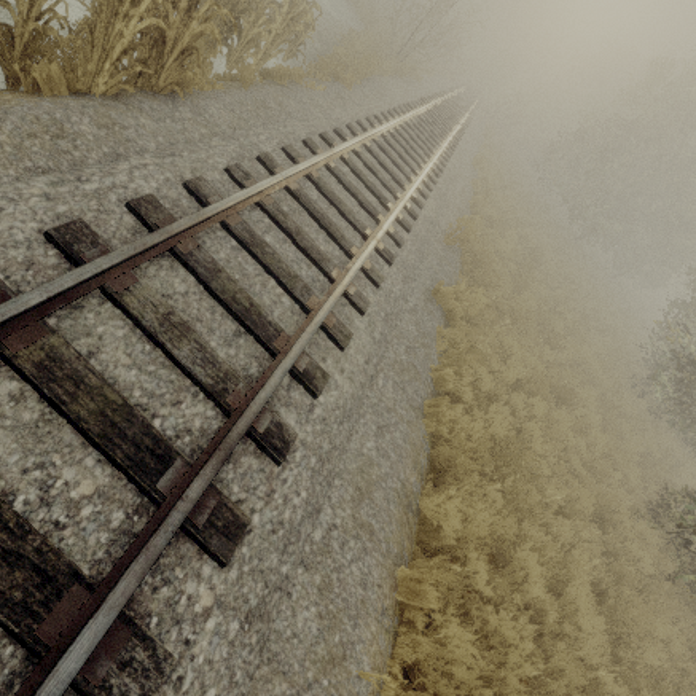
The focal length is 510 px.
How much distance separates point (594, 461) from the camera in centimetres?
1124

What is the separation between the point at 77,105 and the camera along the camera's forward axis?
500 centimetres

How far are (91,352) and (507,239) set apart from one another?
17.4 meters

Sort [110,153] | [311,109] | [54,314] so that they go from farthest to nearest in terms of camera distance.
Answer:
[311,109], [110,153], [54,314]

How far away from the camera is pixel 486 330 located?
11478 mm

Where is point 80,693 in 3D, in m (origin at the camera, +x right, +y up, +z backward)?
(-1.24, -1.60, -2.24)

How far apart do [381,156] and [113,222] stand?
8.59 m

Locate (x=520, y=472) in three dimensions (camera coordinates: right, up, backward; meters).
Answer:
(2.53, -1.86, -7.96)

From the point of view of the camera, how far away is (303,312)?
559 centimetres

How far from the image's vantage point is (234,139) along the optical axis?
276 inches

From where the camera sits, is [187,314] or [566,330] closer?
[187,314]

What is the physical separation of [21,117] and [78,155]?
54 cm

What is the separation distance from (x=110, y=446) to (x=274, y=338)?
2114 mm

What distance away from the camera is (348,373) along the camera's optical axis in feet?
18.3

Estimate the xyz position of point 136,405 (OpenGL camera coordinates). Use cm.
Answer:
(-145, -39, -334)

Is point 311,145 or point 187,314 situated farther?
point 311,145

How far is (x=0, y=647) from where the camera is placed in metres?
2.12

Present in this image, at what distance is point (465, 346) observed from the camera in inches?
331

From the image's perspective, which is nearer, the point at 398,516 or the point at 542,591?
the point at 398,516

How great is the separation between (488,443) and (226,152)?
5278mm

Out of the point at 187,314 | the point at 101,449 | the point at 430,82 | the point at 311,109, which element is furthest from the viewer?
the point at 430,82

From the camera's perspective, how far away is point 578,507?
8.87 meters

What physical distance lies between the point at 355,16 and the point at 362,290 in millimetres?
28390
